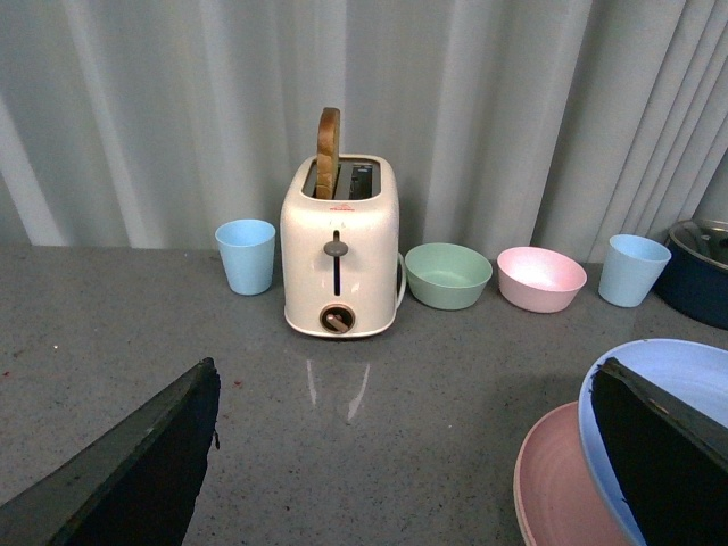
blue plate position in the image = 671,377
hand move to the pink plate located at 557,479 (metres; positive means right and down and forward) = [+0.157, +0.269, +0.169]
